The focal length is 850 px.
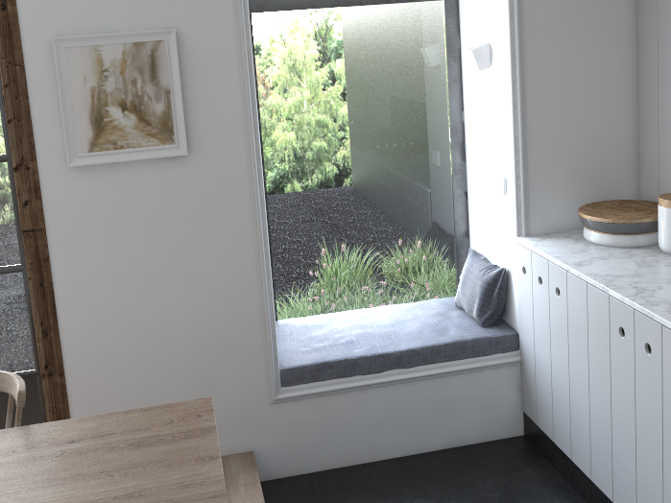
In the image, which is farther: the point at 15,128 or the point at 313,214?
the point at 313,214

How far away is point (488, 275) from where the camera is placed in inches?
148

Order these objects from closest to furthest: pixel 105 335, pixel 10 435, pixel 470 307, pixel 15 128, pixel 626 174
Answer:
pixel 10 435 → pixel 15 128 → pixel 105 335 → pixel 626 174 → pixel 470 307

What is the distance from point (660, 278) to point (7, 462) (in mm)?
2092

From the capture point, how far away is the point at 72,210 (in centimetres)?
317

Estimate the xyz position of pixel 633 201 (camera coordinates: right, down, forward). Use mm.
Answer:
(1241, -210, 3522)

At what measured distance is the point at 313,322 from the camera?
156 inches

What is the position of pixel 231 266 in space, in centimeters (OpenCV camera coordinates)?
(-40, 6, 334)

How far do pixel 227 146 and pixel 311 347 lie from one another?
977 millimetres

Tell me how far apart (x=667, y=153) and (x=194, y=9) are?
1.94 meters

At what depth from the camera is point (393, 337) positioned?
372 centimetres

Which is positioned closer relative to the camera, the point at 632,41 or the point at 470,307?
the point at 632,41

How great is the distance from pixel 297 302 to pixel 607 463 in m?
1.61

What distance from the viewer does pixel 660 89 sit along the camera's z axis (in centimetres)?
334

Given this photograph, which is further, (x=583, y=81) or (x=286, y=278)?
(x=286, y=278)

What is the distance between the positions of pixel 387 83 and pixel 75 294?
1.67 metres

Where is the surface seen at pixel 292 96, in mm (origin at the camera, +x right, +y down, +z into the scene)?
(-199, -706, 3821)

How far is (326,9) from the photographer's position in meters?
3.76

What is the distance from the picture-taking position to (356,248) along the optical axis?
406 cm

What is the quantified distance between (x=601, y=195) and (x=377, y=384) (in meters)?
1.24

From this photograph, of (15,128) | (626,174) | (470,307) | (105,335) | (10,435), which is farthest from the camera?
(470,307)

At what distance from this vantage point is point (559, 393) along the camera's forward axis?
3.34 metres

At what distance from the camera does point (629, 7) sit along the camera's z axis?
3.42m
